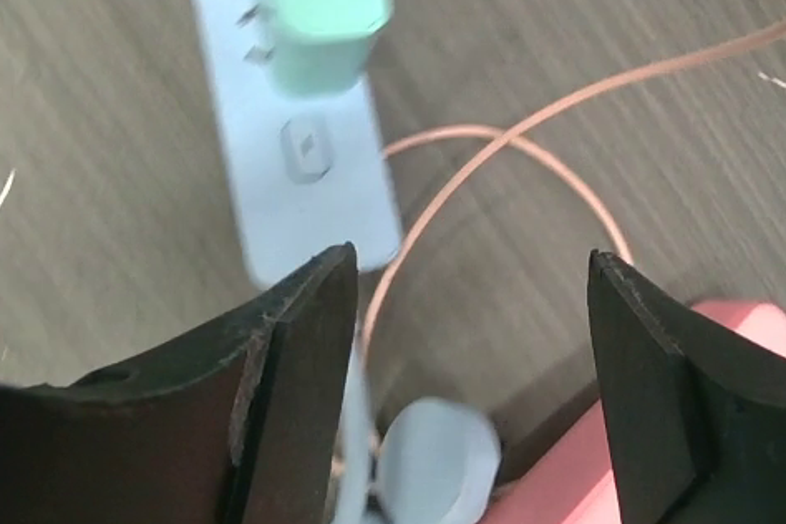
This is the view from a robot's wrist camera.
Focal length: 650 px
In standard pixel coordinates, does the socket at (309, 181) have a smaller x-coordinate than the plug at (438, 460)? Yes
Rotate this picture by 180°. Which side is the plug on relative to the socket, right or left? Left
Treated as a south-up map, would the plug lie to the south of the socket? No
